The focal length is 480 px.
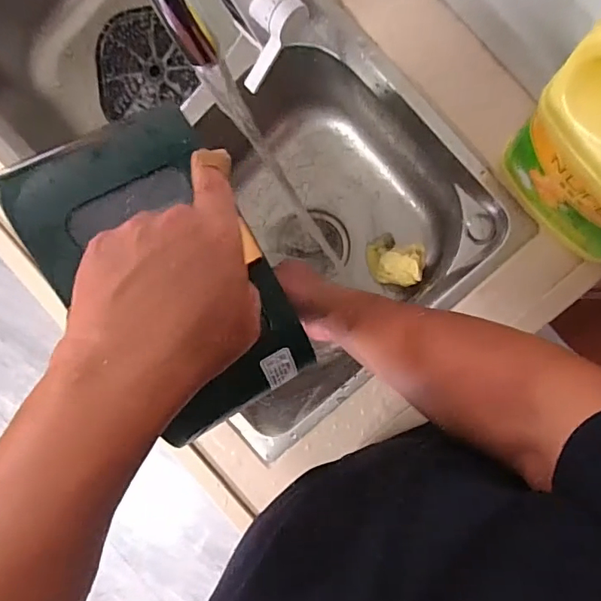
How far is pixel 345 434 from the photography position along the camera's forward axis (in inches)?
21.13

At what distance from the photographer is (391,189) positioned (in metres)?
0.719

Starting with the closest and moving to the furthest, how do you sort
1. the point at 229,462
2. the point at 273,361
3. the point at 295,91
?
the point at 273,361 → the point at 229,462 → the point at 295,91

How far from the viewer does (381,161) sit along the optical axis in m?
0.712

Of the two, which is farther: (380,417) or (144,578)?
(144,578)

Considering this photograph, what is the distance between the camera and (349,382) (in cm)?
54.2

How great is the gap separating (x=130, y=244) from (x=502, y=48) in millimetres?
421

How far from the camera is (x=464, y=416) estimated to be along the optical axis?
325mm

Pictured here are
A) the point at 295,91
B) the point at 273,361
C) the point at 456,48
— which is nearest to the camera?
the point at 273,361

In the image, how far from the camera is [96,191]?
1.118 feet

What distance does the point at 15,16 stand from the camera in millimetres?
757

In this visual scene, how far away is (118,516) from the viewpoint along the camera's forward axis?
1.613 meters

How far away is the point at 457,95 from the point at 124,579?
1.739m

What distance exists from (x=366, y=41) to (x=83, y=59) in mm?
527

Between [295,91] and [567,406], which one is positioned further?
[295,91]

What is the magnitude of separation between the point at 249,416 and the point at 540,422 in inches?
14.39

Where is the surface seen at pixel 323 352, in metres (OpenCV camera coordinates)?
(0.027, 0.062, 0.558)

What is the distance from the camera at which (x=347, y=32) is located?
54.0cm

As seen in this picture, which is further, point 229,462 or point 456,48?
point 229,462

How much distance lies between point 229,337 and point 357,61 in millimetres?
411

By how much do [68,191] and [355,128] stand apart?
47.6cm

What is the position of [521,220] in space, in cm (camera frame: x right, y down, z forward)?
(23.2, -8.3, 50.3)

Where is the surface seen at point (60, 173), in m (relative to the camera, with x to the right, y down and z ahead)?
(-0.160, -0.083, 0.347)
